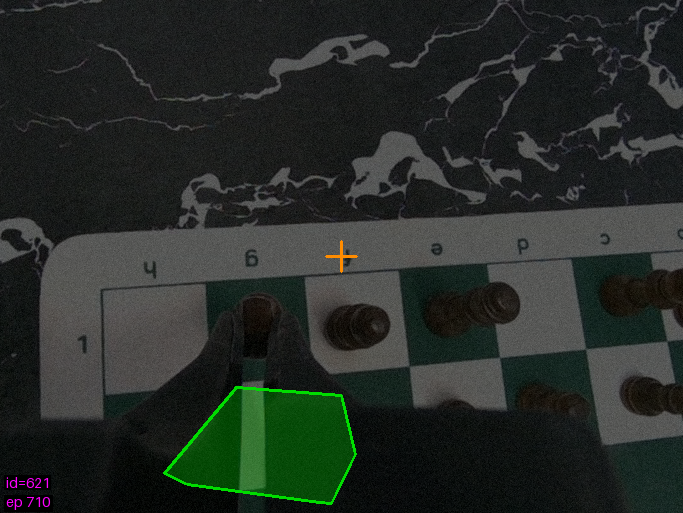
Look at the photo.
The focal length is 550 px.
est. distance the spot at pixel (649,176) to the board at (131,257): 22 cm.
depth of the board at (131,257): 20 cm.
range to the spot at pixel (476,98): 24 cm.
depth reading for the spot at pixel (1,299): 18 cm.
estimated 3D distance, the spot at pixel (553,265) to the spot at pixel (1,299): 21 cm.
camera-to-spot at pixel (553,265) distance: 23 cm.
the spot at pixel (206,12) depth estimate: 22 cm.
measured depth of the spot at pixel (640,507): 22 cm.
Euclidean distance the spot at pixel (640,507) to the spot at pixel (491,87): 18 cm.
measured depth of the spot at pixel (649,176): 25 cm.
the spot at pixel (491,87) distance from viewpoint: 24 cm.
